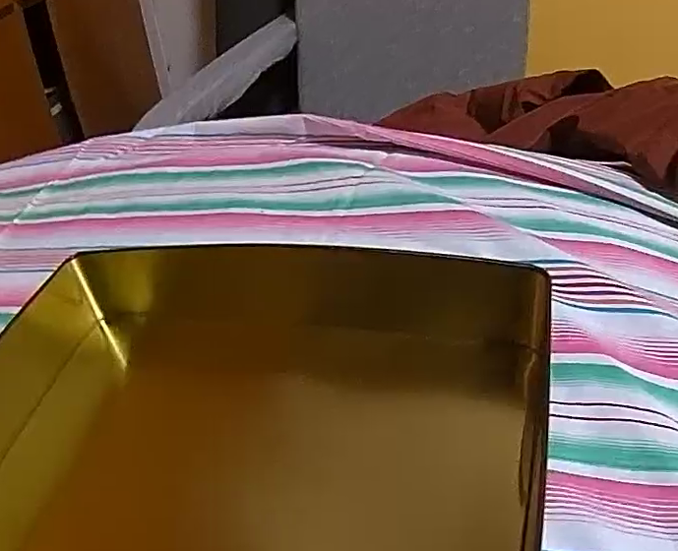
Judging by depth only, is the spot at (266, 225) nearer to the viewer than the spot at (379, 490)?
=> nope
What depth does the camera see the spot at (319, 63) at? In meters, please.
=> 0.999 m
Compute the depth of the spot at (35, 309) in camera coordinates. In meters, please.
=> 0.318 m
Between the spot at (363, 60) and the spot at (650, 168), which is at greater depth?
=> the spot at (363, 60)
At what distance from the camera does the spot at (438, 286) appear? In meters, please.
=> 0.289 m
